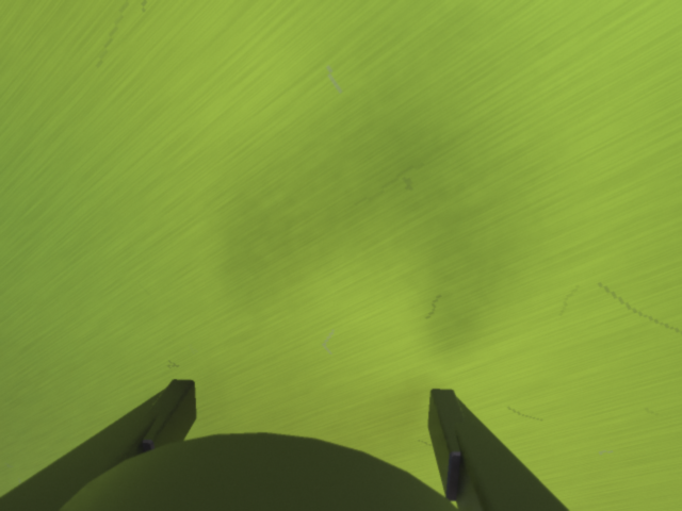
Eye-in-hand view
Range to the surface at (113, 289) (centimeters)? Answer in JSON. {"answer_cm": 15.2}
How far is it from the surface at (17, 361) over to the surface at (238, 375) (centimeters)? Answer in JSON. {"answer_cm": 9.2}
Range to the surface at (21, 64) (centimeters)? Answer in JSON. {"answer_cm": 11.8}
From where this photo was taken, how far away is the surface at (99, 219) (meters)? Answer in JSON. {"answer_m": 0.138}
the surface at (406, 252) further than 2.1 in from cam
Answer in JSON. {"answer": true}
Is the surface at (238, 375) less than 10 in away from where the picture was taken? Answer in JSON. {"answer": true}
